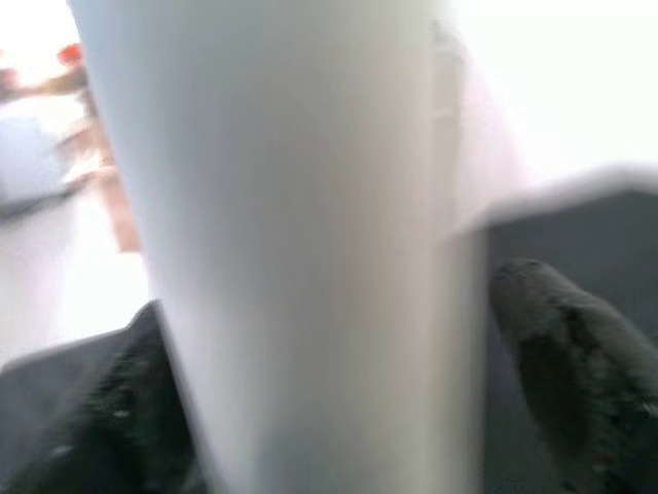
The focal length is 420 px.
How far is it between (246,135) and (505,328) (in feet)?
0.215

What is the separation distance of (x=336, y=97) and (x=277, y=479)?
0.055 metres

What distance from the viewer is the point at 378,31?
48 mm

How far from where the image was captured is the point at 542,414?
71 millimetres

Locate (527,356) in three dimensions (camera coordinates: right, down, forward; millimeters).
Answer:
(35, 20, 74)

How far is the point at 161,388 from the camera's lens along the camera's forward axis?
0.065m

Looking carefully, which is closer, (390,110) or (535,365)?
(390,110)

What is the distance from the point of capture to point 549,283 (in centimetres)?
7.7

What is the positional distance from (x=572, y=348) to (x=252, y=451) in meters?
0.052

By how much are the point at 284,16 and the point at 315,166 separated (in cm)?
1.7

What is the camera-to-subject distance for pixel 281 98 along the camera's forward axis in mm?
50

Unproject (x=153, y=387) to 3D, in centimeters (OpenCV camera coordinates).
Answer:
(-2.7, 2.2, 6.4)

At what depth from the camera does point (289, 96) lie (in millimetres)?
50

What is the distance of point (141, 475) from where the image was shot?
0.064 m

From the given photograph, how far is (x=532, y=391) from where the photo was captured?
7.4 cm

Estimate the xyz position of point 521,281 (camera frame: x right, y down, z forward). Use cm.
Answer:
(3.8, 0.8, 8.2)

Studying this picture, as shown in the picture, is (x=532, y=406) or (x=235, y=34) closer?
(x=235, y=34)

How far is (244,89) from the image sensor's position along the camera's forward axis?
0.049 meters

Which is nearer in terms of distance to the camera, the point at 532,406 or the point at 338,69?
the point at 338,69
